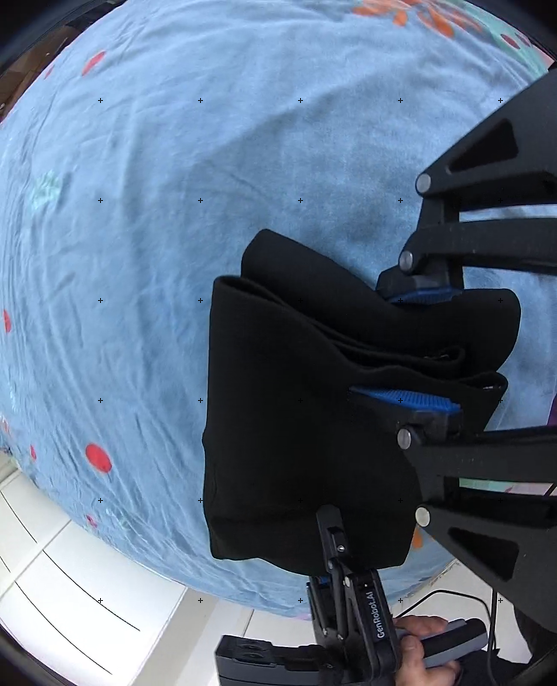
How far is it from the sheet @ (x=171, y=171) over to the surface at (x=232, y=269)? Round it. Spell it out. Eight centimetres.
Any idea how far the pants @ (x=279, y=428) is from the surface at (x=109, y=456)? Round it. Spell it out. Twenty-five centimetres.
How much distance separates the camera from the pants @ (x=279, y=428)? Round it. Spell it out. Thirteen centimetres.
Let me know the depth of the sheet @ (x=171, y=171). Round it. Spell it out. Thirteen centimetres.
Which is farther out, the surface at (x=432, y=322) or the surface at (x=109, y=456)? The surface at (x=109, y=456).
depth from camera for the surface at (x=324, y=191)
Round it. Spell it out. Twelve centimetres.
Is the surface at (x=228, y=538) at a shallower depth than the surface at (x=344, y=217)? No.
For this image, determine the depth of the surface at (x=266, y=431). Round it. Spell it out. Thirteen centimetres.
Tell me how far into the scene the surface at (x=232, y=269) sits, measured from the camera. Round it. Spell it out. Fourteen centimetres.
